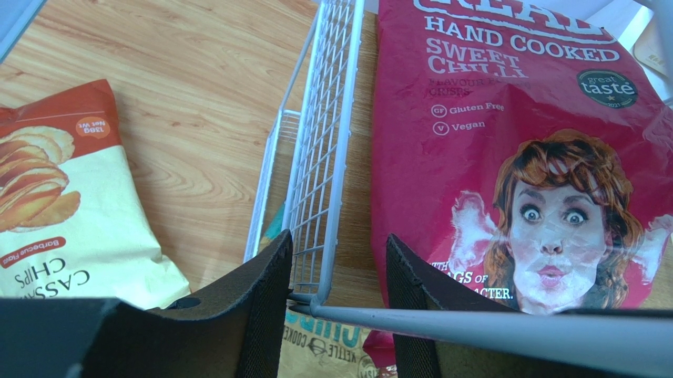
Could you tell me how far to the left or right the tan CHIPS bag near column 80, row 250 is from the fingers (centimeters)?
21.4 cm to the left.
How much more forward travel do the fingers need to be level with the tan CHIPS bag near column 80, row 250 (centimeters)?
The tan CHIPS bag near column 80, row 250 is 5.8 cm ahead.
